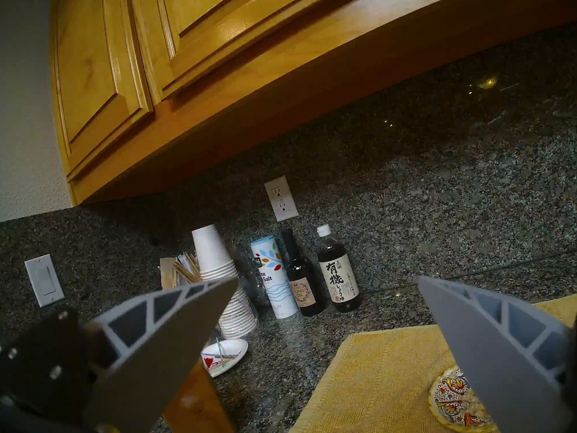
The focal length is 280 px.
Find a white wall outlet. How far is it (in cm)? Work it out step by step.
Location: (277, 189)
Edges: (274, 179), (288, 218)
Apparent size = sqrt((288 - 274)^2 + (218 - 179)^2) = 41 px
Actual size: about 11.1 cm
Distance = focal length * actual size / apparent size = 280 * 11.1 / 41 = 75.8 cm
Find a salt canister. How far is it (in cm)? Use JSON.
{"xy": [265, 249], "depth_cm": 70.3}
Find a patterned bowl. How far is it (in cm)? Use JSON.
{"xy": [455, 406], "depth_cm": 27.5}
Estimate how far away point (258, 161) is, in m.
0.742
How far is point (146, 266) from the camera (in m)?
0.789
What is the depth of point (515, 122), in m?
0.522
